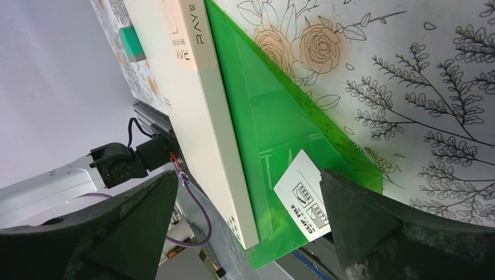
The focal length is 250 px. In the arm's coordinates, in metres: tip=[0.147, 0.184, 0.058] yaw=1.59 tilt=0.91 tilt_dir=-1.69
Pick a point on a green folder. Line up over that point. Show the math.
Green folder: at (282, 126)
Where the gripper would land: (299, 142)
Error right in the image ~ -0.018 m
Error up in the image ~ 0.000 m
Image right, in the arm's axes = (cos(yaw), sin(yaw)) = (cos(1.59), sin(1.59)) = (-0.019, 1.000)
Image up, in the arm's axes = (-sin(yaw), cos(yaw)) = (-1.000, -0.019)
Move = error right * image right + error up * image up = -0.018 * (-0.019, 1.000) + 0.000 * (-1.000, -0.019) = (0.000, -0.018) m
Goal = tip + move = (0.147, 0.184) + (0.000, -0.018) = (0.147, 0.166) m
Distance to move = sqrt(0.000**2 + (-0.018)**2) = 0.018 m
Lined up to begin with (within 0.02 m)? 0.018 < 0.02, so yes
